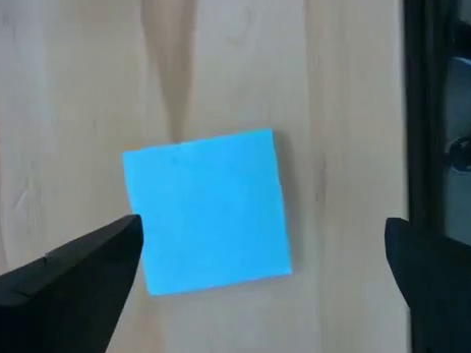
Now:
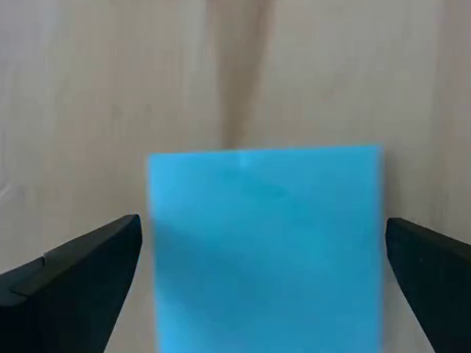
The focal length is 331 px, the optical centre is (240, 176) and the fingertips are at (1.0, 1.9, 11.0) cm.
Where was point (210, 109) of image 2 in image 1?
[158, 117]
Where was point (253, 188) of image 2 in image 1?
[194, 166]
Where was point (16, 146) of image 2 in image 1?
[31, 158]
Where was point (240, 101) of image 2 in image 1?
[178, 109]
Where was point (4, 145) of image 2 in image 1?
[23, 158]
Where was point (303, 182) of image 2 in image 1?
[227, 159]
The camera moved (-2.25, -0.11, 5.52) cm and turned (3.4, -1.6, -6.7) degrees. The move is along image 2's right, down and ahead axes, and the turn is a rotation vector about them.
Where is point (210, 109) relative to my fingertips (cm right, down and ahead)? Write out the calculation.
In image 1: (158, 117)
Lens distortion: small
Corrected for the turn = (158, 117) rotated by (-3.4, 1.6, 6.7) degrees = (175, 129)
Disparity in x = 175 - 210 = -35 px
Pixels from centre = 175 - 240 = -65 px
Depth = (focal length * move right - pixels from centre * move ahead) / disparity = (331 * (-2.25) - (-65) * 5.52) / (-35) = (-744.75 - (-358.8)) / (-35) = -385.95 / (-35) = 11.0 cm
Right of the camera = (x - centre x) * depth / focal length = (210 - 240) * 11.0 / 331 = -1.0 cm
Down from the camera = (y - centre y) * depth / focal length = (109 - 176) * 11.0 / 331 = -2.2 cm
From the fingertips = (right, down, depth) - fingertips = (-1.0, -2.2, 11.0) - (1.0, 1.9, 11.0) = (-2.0, -4.1, 0.0) cm
Would the fingertips close on that exact spot? no
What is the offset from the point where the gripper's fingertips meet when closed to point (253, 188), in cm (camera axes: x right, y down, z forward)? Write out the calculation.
In image 1: (194, 166)
Lens distortion: small
Corrected for the turn = (194, 166) rotated by (-3.4, 1.6, 6.7) degrees = (204, 181)
Disparity in x = 204 - 253 = -49 px
Pixels from centre = 204 - 240 = -36 px
Depth = (focal length * move right - pixels from centre * move ahead) / disparity = (331 * (-2.25) - (-36) * 5.52) / (-49) = (-744.75 - (-198.72)) / (-49) = -546.03 / (-49) = 11.1 cm
Right of the camera = (x - centre x) * depth / focal length = (253 - 240) * 11.1 / 331 = 0.4 cm
Down from the camera = (y - centre y) * depth / focal length = (188 - 176) * 11.1 / 331 = 0.4 cm
From the fingertips = (right, down, depth) - fingertips = (0.4, 0.4, 11.1) - (1.0, 1.9, 11.0) = (-0.6, -1.5, 0.1) cm
Would the fingertips close on that exact spot? maybe
